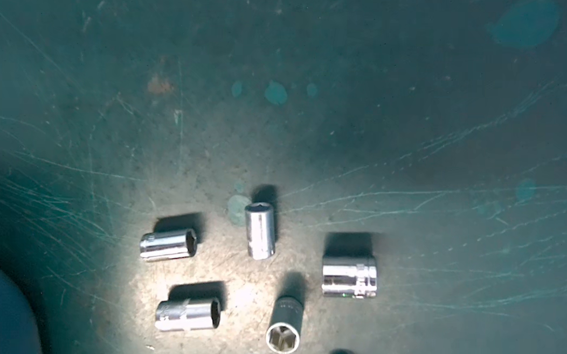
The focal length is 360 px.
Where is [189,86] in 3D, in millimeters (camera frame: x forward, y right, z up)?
(142, -36, 31)

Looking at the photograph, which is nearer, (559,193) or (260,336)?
(559,193)

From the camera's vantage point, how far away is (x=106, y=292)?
0.535 feet

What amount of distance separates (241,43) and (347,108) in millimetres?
44

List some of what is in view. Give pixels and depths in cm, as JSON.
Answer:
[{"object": "dark green scratched mat", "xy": [546, 76], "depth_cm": 13.0}]

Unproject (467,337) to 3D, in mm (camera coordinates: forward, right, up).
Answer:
(150, 78, -64)

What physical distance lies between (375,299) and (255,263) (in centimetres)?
5.3

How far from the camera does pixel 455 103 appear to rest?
13.4cm

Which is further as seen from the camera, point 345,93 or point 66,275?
point 66,275

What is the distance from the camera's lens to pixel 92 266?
0.529 ft

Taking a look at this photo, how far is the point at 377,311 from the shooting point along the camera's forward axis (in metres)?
0.15

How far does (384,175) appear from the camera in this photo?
141 millimetres

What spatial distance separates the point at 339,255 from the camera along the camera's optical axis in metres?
0.15

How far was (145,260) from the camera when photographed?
146 mm

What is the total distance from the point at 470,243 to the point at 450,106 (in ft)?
0.17

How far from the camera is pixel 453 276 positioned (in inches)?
5.73

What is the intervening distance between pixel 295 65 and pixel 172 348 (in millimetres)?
131
